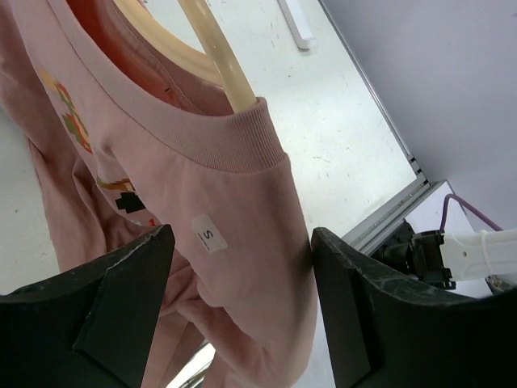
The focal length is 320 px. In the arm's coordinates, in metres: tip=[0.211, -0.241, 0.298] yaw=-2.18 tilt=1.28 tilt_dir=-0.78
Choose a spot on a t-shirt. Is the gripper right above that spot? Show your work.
T-shirt: at (242, 186)
Where the gripper would land: (241, 232)
Offset right in the picture ≈ -0.013 m
Offset up in the picture ≈ 0.012 m
Picture right, in the arm's axes = (cos(yaw), sin(yaw)) = (cos(-2.18), sin(-2.18)) = (-0.572, -0.820)
Picture up, in the arm's axes = (-sin(yaw), cos(yaw)) = (0.820, -0.572)
Move = offset right × picture right + offset up × picture up = -0.013 × (-0.572, -0.820) + 0.012 × (0.820, -0.572) = (0.017, 0.004) m
Goal = tip + move = (0.211, -0.241) + (0.017, 0.004) = (0.228, -0.237) m
Distance to move = √(0.017² + 0.004²) = 0.017 m
Lined up (within 0.02 m)? 0.017 < 0.02, so yes
